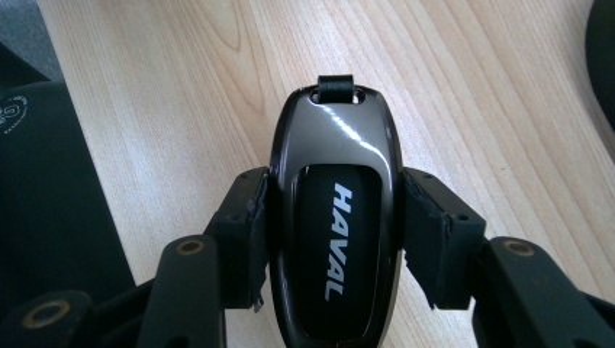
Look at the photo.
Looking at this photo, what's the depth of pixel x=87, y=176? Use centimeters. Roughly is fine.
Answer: About 23 cm.
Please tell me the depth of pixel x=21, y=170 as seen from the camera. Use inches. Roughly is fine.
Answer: About 9 in.
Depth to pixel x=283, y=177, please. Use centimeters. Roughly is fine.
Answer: About 9 cm.
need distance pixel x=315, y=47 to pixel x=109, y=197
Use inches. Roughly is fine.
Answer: About 6 in.
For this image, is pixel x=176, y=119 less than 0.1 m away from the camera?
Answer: No.
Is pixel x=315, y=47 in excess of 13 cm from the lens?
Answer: Yes.
